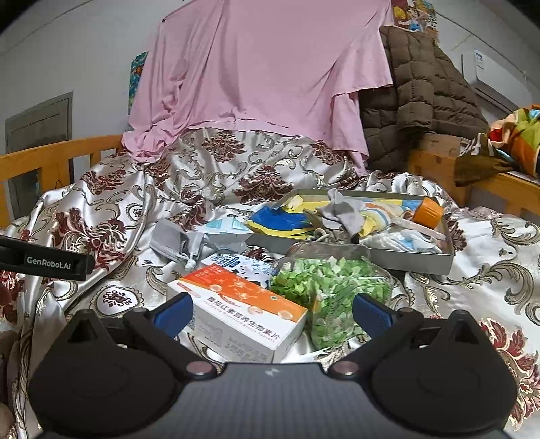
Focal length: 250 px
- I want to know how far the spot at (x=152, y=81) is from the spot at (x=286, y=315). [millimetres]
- 1308 millimetres.
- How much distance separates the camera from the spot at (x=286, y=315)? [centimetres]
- 23.2 centimetres.
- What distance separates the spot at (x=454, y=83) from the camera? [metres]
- 0.667 metres.
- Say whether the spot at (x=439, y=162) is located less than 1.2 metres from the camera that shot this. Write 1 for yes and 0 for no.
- 1
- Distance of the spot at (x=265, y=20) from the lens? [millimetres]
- 922 millimetres.
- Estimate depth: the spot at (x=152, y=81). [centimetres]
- 99.4 centimetres.
